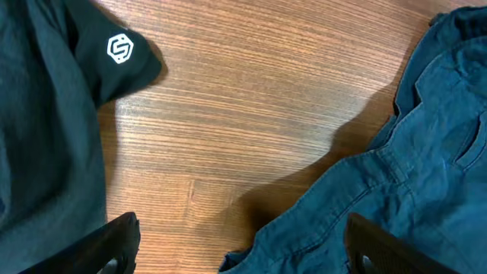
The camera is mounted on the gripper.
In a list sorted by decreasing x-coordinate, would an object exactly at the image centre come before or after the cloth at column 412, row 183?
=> After.
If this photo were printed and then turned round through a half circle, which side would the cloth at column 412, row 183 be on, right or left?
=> Left.
